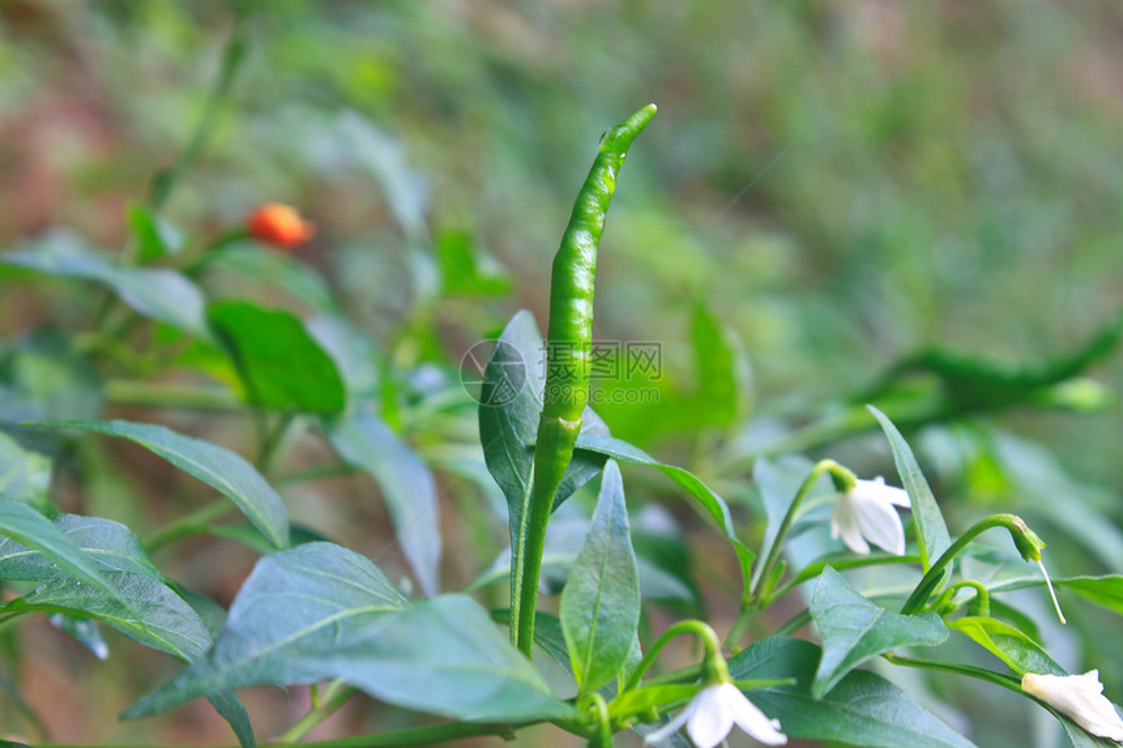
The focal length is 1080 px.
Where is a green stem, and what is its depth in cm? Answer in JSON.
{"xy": [537, 522], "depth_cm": 16.9}
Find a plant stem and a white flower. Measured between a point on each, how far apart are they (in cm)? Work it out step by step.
Plant stem: at (956, 551), depth: about 17.0 cm
White flower: at (720, 718), depth: about 15.2 cm
Offset in the image plane: about 4.5 cm
Depth offset = 17.0 - 15.2 = 1.8 cm
Straight-line distance = sqrt(offset in the image plane^2 + depth offset^2) = sqrt(4.5^2 + 1.8^2) = 4.8 cm
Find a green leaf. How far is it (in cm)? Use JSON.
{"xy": [361, 645], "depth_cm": 13.0}
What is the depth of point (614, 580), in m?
0.167
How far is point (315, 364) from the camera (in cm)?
24.8
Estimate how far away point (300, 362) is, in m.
0.251
